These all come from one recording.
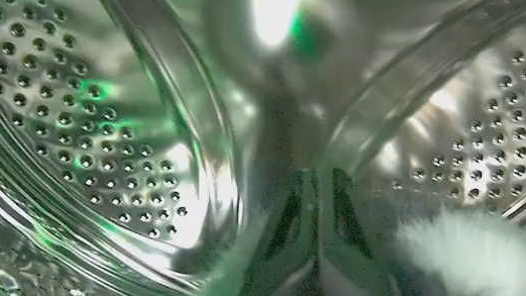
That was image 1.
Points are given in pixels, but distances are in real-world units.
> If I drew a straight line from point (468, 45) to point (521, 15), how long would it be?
3.7 cm
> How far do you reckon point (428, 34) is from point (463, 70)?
3.5 cm
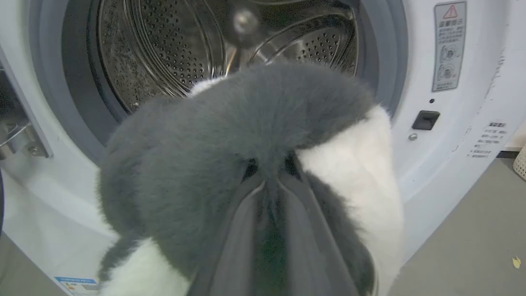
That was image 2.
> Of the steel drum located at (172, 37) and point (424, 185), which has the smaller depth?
point (424, 185)
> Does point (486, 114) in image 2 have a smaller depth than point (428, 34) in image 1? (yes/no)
yes
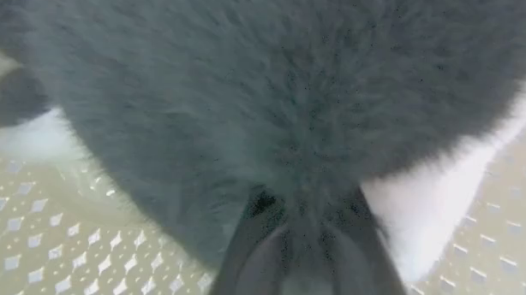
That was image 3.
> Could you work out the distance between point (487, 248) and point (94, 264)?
17.3 cm
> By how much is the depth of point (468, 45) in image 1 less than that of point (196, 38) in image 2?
22.7 cm
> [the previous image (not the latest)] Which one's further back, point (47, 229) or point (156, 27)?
point (156, 27)
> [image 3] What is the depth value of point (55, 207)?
21.5 cm
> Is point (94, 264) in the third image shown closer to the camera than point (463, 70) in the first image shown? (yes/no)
yes
